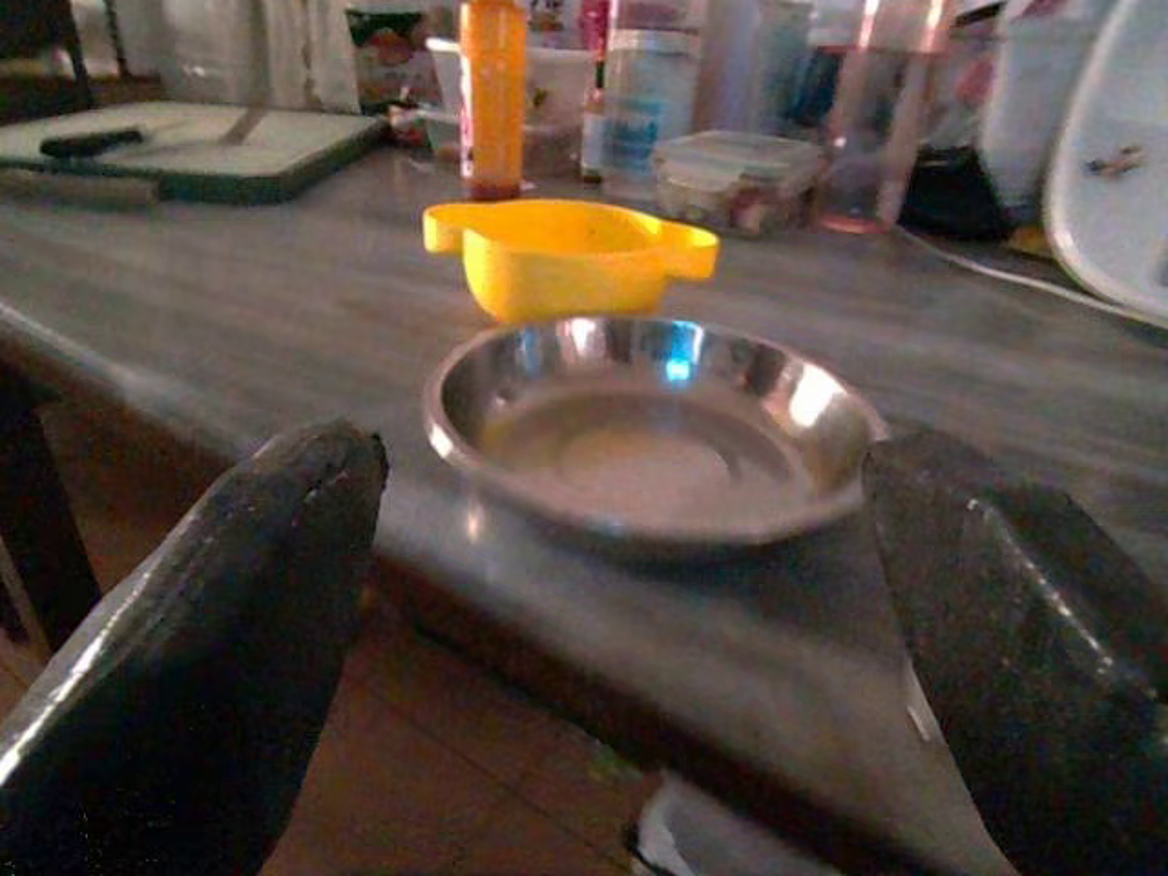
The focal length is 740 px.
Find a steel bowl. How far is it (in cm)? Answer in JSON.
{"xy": [654, 437], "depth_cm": 28.2}
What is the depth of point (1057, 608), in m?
0.062
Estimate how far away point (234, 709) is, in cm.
6.1
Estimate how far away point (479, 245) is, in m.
0.310
